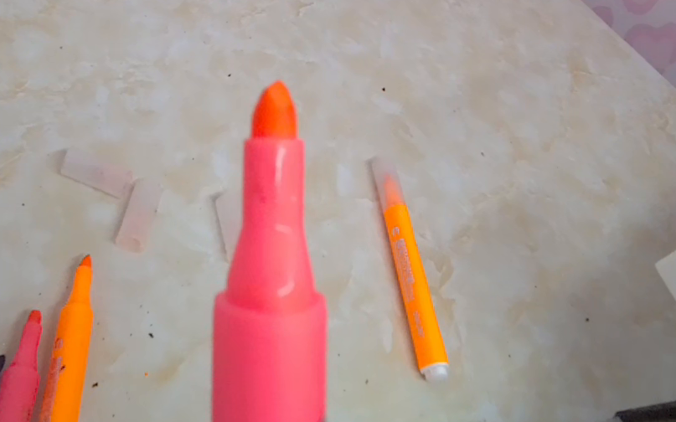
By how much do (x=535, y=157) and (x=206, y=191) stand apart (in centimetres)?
27.7

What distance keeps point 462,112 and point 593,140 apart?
0.132 meters

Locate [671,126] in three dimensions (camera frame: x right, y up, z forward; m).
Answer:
(0.315, 0.081, 0.586)

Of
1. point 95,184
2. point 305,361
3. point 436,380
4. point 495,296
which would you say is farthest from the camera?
point 495,296

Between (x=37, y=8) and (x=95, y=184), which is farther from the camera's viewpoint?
(x=37, y=8)

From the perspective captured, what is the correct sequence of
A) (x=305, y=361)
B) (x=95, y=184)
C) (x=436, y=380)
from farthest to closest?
(x=436, y=380), (x=95, y=184), (x=305, y=361)

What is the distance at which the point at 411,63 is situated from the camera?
1.553 ft

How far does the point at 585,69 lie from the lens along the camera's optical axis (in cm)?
58.3

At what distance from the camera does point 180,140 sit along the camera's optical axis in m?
0.333

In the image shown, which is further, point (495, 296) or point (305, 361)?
point (495, 296)

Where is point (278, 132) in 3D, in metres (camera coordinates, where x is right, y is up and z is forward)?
(-0.008, 0.010, 0.073)

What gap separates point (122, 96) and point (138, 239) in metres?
0.097

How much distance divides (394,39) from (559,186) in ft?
0.557

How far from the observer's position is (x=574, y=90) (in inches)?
21.74

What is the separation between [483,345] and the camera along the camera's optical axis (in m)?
0.353

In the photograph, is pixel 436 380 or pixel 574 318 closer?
pixel 436 380

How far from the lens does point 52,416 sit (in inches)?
8.74

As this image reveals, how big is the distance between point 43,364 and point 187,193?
4.45 inches

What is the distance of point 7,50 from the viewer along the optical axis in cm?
31.1

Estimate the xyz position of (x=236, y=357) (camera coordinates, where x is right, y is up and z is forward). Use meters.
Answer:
(-0.013, -0.016, 0.069)

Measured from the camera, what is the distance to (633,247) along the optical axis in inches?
18.17

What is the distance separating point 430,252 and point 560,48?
32.2 cm

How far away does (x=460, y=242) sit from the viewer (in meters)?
0.388
